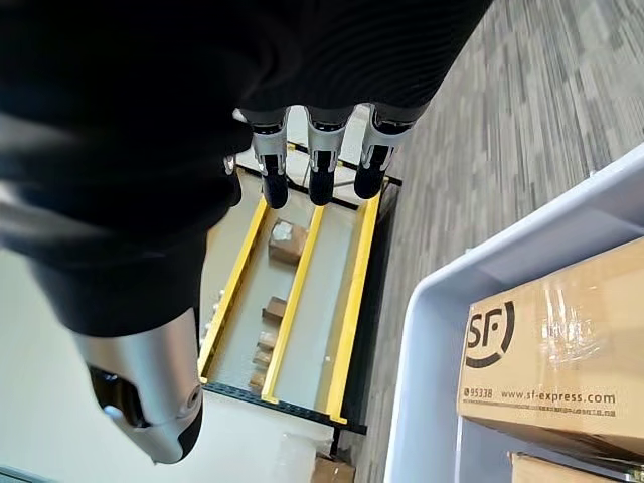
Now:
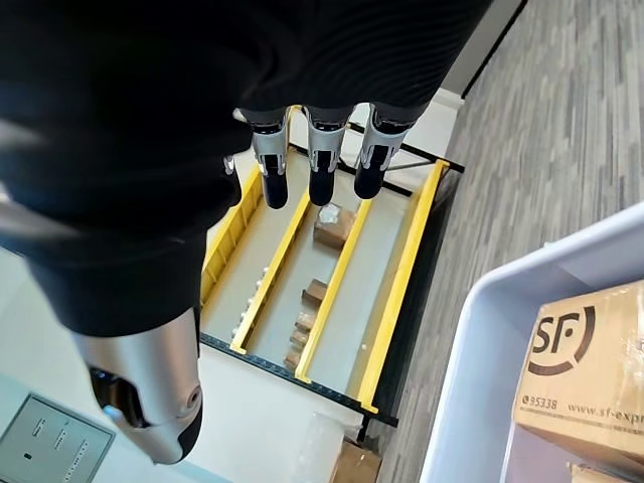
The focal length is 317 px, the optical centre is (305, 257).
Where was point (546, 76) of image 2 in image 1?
[464, 97]
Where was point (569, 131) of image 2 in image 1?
[486, 145]
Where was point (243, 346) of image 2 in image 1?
[203, 375]
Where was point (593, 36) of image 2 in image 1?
[499, 61]
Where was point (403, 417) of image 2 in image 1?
[371, 423]
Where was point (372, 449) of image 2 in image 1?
[345, 460]
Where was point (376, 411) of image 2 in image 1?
[345, 421]
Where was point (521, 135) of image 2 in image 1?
[447, 150]
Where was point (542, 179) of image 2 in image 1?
[468, 188]
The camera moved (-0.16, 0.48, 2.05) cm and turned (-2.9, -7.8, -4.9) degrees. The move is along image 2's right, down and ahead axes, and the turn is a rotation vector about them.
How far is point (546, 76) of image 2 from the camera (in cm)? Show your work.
Match in image 1: (464, 97)
Lens distortion: small
With the camera's turn undone = (464, 97) rotated by (2.9, 7.8, 4.9) degrees = (544, 79)
Shift in y = 79 − 76 = 3 px, too small to triangulate
Estimated depth ≈ 116.3 cm
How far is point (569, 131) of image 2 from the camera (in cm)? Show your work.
Match in image 1: (486, 145)
Lens distortion: small
With the camera's turn undone = (486, 145) rotated by (2.9, 7.8, 4.9) degrees = (564, 134)
Shift in x = 564 − 569 = -5 px, too small to triangulate
Estimated depth ≈ 94.2 cm
